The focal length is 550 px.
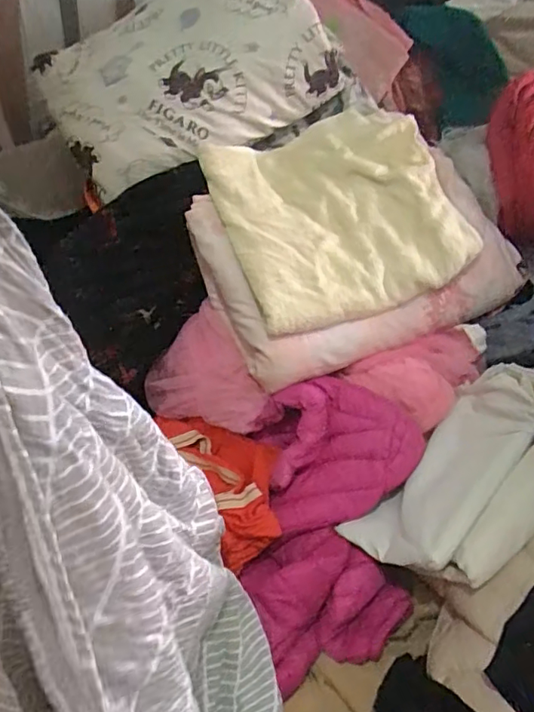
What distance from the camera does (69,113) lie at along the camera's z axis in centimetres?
88.3

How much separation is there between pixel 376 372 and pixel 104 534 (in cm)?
53.2

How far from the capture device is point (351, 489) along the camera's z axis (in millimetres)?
720

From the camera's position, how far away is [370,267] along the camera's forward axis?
78.0 centimetres

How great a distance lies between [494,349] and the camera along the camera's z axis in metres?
0.818

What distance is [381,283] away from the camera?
77.3cm

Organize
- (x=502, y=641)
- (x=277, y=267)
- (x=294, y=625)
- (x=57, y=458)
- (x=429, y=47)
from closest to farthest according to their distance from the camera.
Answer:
(x=57, y=458) < (x=502, y=641) < (x=294, y=625) < (x=277, y=267) < (x=429, y=47)

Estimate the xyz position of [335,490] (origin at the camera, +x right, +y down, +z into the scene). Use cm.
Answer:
(9.0, 17.7, 72.9)

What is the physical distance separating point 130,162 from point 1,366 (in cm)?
71.7

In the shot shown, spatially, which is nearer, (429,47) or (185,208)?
(185,208)

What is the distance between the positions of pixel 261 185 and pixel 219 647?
23.85 inches

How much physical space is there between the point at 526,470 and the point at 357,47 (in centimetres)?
74.9

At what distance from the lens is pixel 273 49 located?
0.842m

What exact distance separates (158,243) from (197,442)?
0.307 metres

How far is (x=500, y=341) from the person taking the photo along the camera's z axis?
82.2cm

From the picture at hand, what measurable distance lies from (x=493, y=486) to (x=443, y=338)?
259 mm

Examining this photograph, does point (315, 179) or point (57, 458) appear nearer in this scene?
point (57, 458)

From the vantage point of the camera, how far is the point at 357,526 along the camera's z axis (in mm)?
722

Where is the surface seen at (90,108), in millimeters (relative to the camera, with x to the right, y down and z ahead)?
(-278, -388, 869)

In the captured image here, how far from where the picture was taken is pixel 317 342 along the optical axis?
0.771 metres

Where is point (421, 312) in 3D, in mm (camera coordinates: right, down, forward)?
(228, -64, 818)

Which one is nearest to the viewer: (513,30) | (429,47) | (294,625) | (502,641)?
(502,641)
